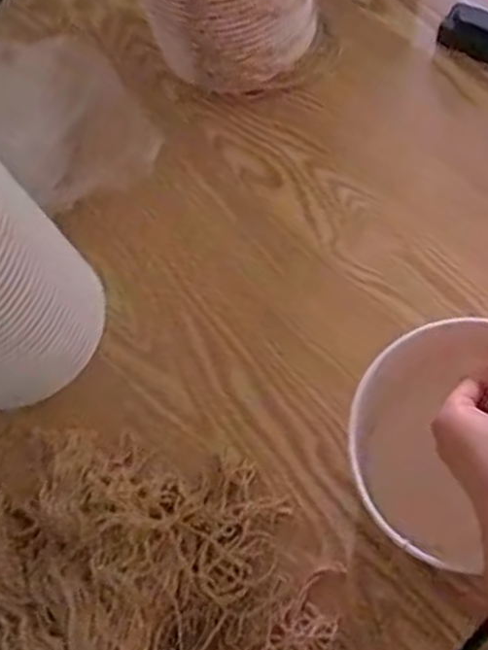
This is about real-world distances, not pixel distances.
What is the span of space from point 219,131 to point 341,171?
12.7 centimetres

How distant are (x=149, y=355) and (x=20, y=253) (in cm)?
14.9

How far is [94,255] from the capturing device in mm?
704

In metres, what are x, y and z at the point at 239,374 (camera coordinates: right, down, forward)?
(-0.002, 0.043, 0.640)

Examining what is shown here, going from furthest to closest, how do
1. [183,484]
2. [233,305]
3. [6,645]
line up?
[233,305] → [183,484] → [6,645]

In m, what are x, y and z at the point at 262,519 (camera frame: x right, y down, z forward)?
(0.017, 0.153, 0.583)

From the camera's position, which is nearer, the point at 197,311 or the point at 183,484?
the point at 183,484

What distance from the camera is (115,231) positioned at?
0.71 meters

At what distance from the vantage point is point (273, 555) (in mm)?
571

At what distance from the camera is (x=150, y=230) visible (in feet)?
2.30

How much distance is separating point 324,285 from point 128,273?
0.589 ft

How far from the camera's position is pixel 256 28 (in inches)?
26.65

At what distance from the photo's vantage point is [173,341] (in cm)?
66.4

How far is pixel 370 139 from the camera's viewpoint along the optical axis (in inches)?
28.05

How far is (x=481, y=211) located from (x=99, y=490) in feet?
1.34

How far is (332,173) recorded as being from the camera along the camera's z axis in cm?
70.1

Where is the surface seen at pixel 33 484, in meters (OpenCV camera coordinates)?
(-0.162, 0.126, 0.609)

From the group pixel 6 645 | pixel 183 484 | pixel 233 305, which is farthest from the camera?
pixel 233 305

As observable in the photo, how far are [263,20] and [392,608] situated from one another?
516mm

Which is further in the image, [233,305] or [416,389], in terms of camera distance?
[233,305]

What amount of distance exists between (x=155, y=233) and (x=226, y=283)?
8.4 cm

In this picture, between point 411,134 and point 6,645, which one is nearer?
point 6,645

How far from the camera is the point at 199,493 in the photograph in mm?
593
